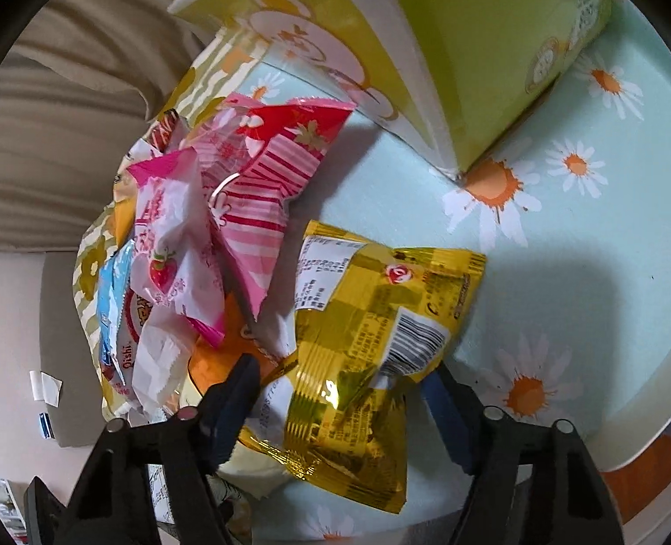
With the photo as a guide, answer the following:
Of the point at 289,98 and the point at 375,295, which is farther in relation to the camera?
the point at 289,98

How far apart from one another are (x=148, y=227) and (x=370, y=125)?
5.80 inches

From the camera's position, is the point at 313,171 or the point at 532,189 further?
the point at 313,171

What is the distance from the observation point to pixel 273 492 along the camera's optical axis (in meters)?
0.147

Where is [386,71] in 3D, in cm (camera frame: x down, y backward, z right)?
(-6.1, -6.4, 1.5)

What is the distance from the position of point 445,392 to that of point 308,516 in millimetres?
149

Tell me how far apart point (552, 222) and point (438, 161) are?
0.199 feet

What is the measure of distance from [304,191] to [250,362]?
0.112 m

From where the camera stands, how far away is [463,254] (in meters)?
0.106

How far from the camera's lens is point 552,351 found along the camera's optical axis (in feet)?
0.283

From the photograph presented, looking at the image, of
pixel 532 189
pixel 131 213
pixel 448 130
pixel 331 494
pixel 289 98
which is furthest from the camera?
pixel 289 98

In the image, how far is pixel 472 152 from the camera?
0.096m

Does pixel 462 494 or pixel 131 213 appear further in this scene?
pixel 131 213

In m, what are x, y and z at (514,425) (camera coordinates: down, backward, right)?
(0.045, -0.058, 0.054)

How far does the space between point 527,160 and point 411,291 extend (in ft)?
0.307

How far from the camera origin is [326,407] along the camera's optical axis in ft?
0.271

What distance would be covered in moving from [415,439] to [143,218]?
201 millimetres

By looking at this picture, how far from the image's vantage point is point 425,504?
99 millimetres

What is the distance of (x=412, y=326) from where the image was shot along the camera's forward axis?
0.286ft

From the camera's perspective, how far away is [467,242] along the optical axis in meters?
0.115

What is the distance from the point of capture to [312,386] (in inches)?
3.38

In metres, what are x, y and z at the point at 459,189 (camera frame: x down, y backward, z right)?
(-0.042, -0.120, 0.061)

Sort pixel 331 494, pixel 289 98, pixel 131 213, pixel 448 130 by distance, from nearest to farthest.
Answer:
pixel 448 130 → pixel 331 494 → pixel 131 213 → pixel 289 98
